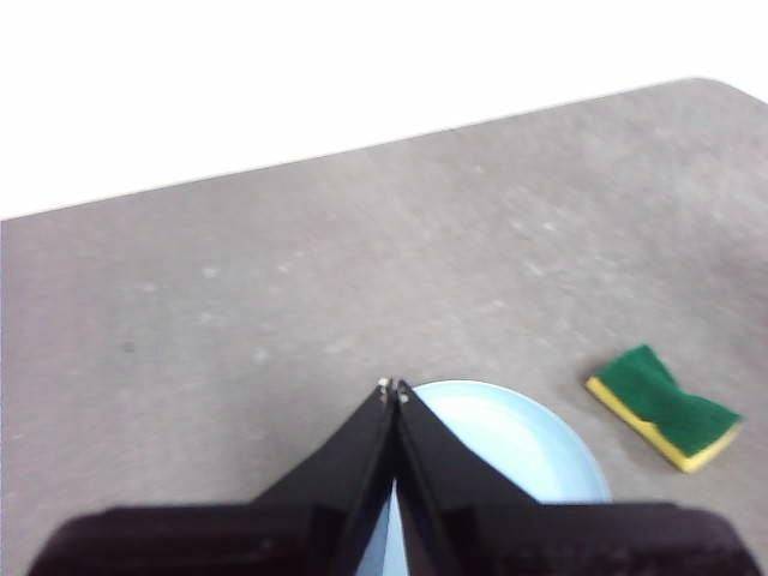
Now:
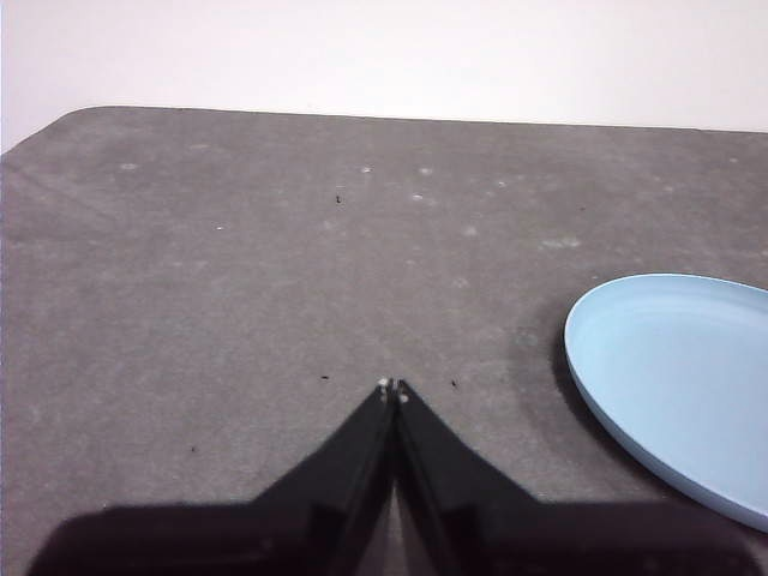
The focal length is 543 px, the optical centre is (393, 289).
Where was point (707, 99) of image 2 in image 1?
[453, 105]
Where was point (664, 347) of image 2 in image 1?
hidden
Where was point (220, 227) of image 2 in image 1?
[15, 434]
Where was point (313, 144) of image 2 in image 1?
[87, 261]
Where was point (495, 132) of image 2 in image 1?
[271, 187]
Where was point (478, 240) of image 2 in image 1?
[268, 367]
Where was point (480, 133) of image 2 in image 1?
[257, 192]
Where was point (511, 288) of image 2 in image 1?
[301, 425]
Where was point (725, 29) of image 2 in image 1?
[454, 46]
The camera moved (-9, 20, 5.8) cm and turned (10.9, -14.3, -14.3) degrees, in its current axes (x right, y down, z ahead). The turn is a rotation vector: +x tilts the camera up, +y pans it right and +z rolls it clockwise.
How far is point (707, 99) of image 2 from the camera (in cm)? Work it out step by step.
In image 1: (453, 105)
Lens distortion: small
Corrected for the turn = (453, 105) rotated by (-10.9, 14.3, 14.3) degrees = (623, 243)
Shift in y = 243 − 99 = 144 px
Pixels from centre = 243 − 289 = -46 px
Depth = (focal length × move down − pixels from centre × move ahead) / shift = (543 × 20 − (-46) × 5.8) / 144 = (10860 − (-266.8)) / 144 = 11126.8 / 144 = 77.3 cm
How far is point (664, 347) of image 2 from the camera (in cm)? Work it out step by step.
In image 1: hidden, so can't triangulate
Estimated depth ≈ 34.4 cm
